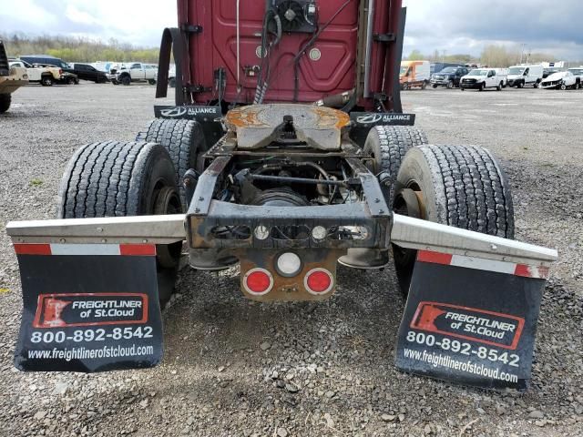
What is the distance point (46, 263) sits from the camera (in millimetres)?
2129

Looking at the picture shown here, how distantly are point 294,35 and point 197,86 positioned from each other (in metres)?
1.14

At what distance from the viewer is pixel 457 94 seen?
28156mm

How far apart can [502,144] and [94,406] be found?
29.6 feet

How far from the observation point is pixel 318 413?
2082mm

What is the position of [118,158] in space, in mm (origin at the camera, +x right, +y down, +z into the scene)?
(-949, -328, 2551)

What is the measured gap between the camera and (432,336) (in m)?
2.18

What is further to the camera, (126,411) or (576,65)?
(576,65)

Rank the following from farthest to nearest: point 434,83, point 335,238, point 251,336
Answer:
point 434,83 > point 251,336 > point 335,238

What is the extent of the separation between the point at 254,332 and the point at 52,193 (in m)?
3.87

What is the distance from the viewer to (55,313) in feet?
7.16

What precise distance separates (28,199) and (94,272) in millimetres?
3647

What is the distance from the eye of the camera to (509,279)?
208 centimetres

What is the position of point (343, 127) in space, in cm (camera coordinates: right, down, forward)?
(38, -66, 336)

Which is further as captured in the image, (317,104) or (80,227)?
(317,104)

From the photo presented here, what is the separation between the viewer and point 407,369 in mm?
2193

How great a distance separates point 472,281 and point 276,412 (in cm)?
106

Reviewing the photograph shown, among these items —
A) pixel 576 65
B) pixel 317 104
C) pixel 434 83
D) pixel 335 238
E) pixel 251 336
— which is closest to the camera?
pixel 335 238

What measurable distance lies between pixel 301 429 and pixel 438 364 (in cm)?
71

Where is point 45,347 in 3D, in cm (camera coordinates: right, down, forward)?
(-115, 60, 216)

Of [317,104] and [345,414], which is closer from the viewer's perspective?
[345,414]

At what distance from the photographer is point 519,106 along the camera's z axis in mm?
18469

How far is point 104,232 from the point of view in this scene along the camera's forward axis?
202 centimetres
